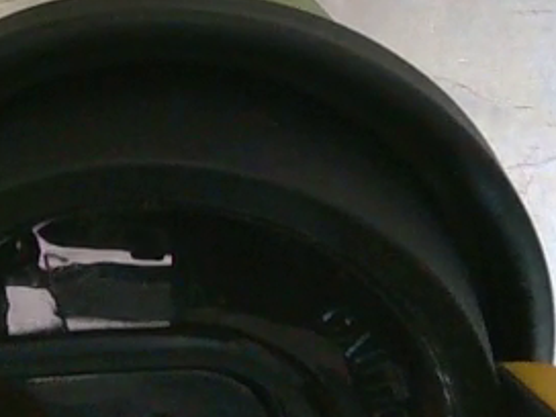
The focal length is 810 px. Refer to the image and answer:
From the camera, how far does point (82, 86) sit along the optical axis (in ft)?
0.28

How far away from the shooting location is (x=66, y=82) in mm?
85

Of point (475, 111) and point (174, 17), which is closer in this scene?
point (174, 17)

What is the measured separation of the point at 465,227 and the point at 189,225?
0.04 metres

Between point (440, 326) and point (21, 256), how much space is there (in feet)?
0.14

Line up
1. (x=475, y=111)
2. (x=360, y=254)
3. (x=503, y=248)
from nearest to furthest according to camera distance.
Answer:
(x=360, y=254), (x=503, y=248), (x=475, y=111)

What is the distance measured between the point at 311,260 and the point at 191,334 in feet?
0.05

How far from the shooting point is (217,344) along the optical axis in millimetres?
84

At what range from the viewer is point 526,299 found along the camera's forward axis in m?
0.10

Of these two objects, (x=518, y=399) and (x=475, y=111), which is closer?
(x=518, y=399)

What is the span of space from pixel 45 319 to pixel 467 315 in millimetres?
42

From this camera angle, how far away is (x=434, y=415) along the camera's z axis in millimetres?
90

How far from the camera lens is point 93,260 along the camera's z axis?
0.264 feet

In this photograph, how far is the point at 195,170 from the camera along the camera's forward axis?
2.90 inches

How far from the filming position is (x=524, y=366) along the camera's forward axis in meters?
0.09

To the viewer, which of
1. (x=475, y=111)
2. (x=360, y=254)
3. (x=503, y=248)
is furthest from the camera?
(x=475, y=111)

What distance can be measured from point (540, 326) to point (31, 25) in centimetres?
7.0

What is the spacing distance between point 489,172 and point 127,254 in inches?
1.68

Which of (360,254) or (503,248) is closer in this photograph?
(360,254)

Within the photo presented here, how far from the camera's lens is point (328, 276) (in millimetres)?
84

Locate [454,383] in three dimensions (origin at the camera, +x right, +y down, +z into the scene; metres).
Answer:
(0.018, 0.017, 0.088)

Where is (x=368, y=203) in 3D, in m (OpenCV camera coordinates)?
(0.009, -0.001, 0.081)

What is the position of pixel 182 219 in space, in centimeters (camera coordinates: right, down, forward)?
(-1.0, 0.1, 8.0)
